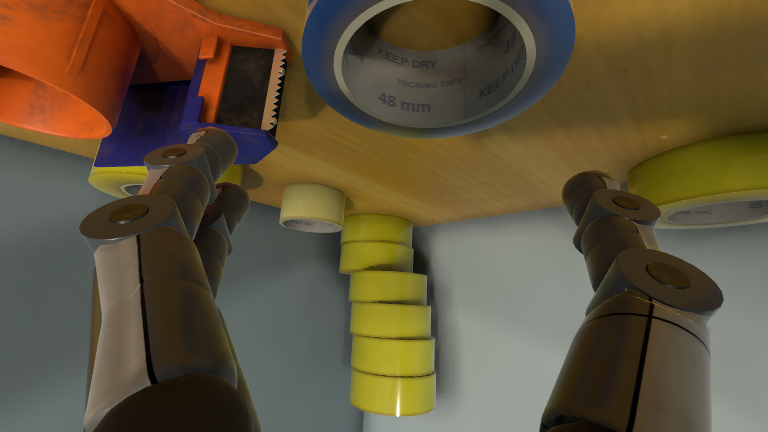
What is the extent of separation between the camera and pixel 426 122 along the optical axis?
176 millimetres

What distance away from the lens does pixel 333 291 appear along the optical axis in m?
0.60

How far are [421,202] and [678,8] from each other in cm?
33.6

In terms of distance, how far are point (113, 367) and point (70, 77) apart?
160 millimetres

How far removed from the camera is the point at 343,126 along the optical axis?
27.5 cm

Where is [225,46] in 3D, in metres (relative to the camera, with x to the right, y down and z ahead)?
(-0.087, -0.093, 0.178)

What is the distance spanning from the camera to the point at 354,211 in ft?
1.76

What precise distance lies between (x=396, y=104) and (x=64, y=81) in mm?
149

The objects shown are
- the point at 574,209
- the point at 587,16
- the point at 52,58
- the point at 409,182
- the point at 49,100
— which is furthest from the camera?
the point at 409,182

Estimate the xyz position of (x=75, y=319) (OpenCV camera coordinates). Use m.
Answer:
(-0.332, 0.111, 0.348)

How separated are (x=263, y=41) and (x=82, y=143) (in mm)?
295

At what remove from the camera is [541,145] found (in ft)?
0.94

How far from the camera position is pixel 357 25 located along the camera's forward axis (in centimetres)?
11.4

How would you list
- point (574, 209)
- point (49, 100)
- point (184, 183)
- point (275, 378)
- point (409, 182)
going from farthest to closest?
point (275, 378) > point (409, 182) > point (49, 100) > point (574, 209) > point (184, 183)

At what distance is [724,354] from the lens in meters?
0.32

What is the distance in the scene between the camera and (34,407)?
0.32m

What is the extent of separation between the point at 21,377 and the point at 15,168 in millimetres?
208

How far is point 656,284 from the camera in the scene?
0.233 feet

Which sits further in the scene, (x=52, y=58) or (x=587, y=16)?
(x=587, y=16)

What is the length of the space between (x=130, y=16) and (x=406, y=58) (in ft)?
0.47

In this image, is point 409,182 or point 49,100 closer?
point 49,100

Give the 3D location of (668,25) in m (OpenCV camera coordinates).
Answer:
(0.143, -0.096, 0.163)

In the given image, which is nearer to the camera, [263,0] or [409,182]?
[263,0]
